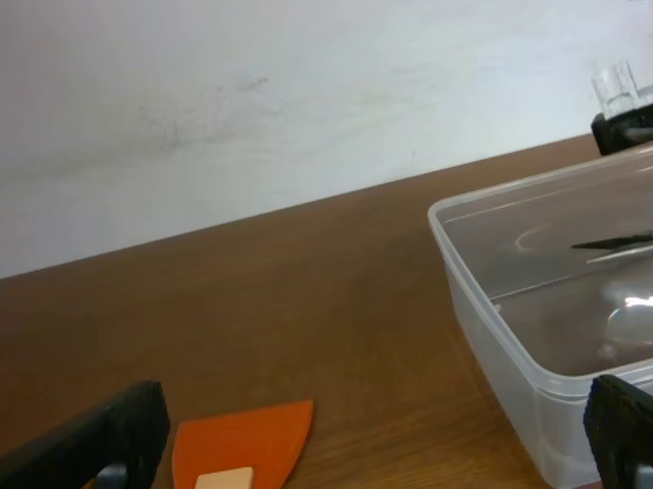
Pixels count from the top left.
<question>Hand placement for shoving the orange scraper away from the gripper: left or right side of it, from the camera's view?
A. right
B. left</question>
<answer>A.</answer>
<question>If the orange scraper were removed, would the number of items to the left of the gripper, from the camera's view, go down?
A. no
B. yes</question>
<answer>B.</answer>
